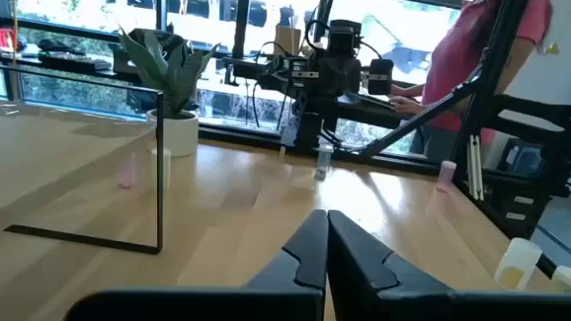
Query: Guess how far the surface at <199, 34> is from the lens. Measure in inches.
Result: About 55.5 inches from the camera.
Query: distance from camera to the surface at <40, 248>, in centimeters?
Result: 35.1 centimeters.
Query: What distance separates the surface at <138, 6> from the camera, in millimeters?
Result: Roughly 1821 millimeters from the viewpoint.
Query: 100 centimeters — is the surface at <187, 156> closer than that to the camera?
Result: yes
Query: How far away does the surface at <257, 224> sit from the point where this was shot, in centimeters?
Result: Depth: 45.0 centimeters.
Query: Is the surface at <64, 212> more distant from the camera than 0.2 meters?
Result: yes
